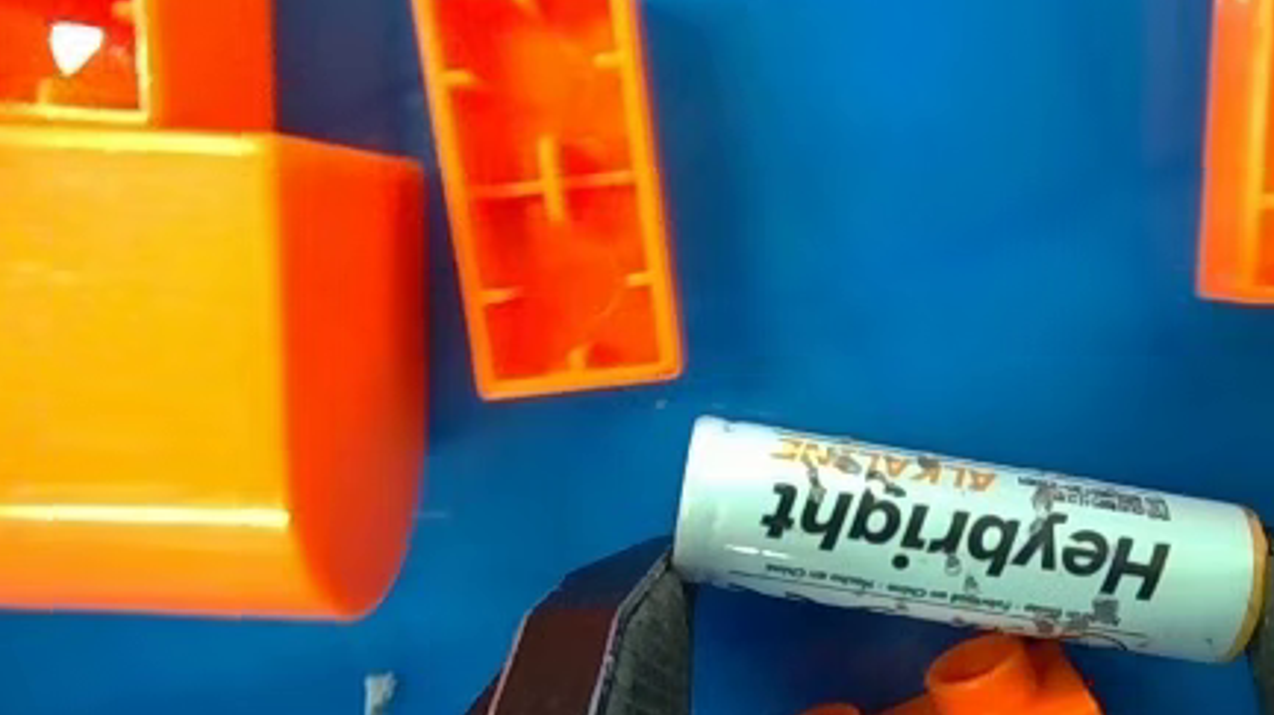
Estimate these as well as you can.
1. gripper aperture needed for the battery?
About 13 millimeters
2. How far away does the battery sit from the point where this was shot?
About 93 millimeters
3. how long is the battery actually, not in the image
About 46 millimeters
